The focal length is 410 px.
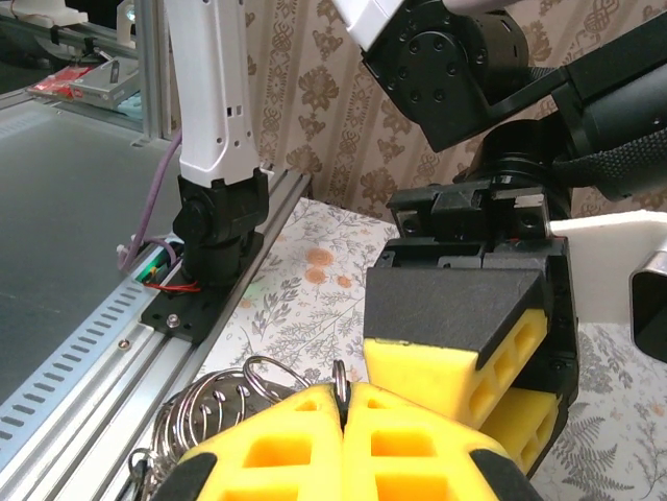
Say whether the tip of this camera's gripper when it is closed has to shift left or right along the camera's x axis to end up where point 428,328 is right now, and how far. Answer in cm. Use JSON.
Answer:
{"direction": "right", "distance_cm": 2.5}

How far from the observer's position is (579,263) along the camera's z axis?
0.149 meters

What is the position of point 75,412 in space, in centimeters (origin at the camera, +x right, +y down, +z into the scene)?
(-22.1, 13.8, 34.1)

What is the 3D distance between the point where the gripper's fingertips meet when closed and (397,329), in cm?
3.5

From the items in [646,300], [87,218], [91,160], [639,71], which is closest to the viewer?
[646,300]

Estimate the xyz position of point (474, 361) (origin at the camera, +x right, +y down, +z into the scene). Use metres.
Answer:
(0.035, 0.028, 0.104)

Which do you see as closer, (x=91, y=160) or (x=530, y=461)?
(x=530, y=461)

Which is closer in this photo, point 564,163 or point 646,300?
point 646,300

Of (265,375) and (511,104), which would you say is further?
(265,375)

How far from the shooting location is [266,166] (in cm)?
74.4

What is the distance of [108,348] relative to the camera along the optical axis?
394 millimetres

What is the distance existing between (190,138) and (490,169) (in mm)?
275

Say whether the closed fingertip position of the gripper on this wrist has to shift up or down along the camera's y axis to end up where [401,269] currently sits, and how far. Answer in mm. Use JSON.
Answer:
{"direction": "up", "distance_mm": 29}

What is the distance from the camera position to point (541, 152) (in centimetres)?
19.6

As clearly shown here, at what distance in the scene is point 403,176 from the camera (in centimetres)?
71.8

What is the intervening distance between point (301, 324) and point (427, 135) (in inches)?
12.29

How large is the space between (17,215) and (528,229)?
597mm

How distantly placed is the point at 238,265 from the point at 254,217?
0.085 meters

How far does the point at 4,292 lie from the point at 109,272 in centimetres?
9.8

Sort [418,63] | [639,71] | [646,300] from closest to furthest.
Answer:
1. [646,300]
2. [639,71]
3. [418,63]

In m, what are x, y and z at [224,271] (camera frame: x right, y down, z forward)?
(-0.126, 0.024, 0.458)

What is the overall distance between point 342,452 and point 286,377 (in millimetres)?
364

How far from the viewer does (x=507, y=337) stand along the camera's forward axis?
4.38 inches

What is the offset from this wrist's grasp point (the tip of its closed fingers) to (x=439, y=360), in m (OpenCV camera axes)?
(0.026, -0.007, 0.014)

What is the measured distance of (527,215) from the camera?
140 mm

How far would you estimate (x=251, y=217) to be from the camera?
1.389 ft

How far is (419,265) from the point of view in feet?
0.513
